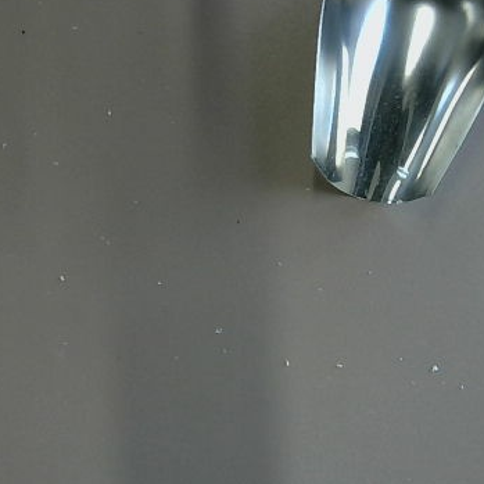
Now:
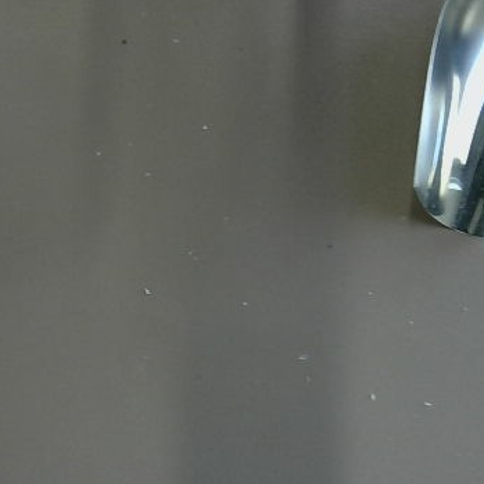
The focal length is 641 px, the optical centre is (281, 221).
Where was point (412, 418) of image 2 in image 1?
[327, 381]
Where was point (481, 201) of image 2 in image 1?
[379, 168]
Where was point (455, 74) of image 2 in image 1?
[344, 44]
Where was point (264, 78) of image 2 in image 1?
[164, 59]
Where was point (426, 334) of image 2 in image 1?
[336, 300]
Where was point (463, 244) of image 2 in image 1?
[365, 211]
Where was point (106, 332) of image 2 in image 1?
[24, 320]
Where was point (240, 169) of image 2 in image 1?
[147, 151]
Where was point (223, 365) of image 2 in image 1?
[143, 344]
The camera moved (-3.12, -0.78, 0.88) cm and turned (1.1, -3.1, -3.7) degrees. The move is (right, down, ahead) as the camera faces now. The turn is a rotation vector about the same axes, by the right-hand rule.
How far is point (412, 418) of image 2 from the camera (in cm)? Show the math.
Same point in image 1: (327, 381)
Lens distortion: small
With the camera's turn undone = (327, 381) rotated by (-1.1, 3.1, 3.7) degrees = (351, 399)
Disparity in x = 351 - 412 = -61 px
Pixels from centre = 351 - 281 = 70 px
Depth = (focal length × move right - pixels from centre × move ahead) / disparity = (641 × (-3.12) - 70 × 0.88) / (-61) = (-1999.92 - 61.6) / (-61) = -2061.52 / (-61) = 33.8 cm
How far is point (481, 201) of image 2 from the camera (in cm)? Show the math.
Same point in image 1: (379, 168)
Lens distortion: small
With the camera's turn undone = (379, 168) rotated by (-1.1, 3.1, 3.7) degrees = (418, 188)
Disparity in x = 418 - 481 = -63 px
Pixels from centre = 418 - 281 = 137 px
Depth = (focal length × move right - pixels from centre × move ahead) / disparity = (641 × (-3.12) - 137 × 0.88) / (-63) = (-1999.92 - 120.56) / (-63) = -2120.48 / (-63) = 33.7 cm
